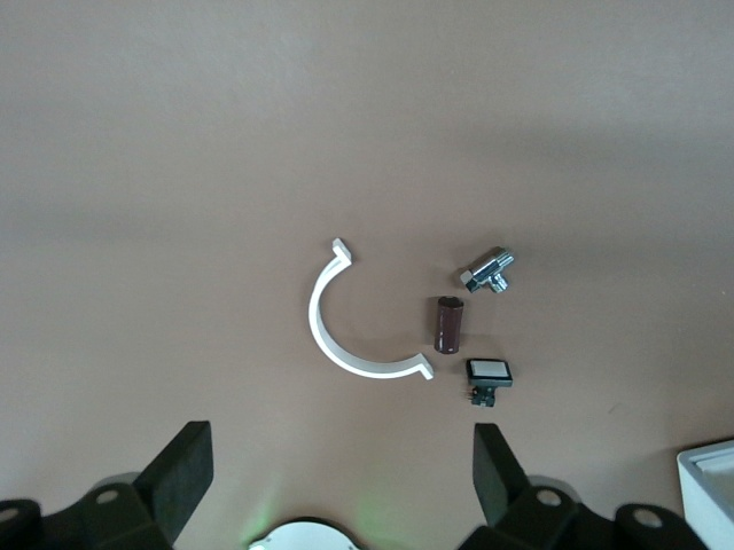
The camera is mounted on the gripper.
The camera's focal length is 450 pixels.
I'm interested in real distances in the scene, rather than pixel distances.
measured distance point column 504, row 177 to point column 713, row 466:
463 mm.
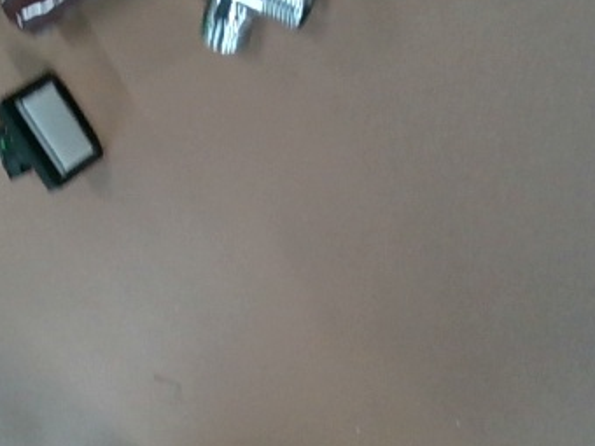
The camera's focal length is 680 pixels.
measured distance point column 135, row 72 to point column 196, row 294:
126 mm.
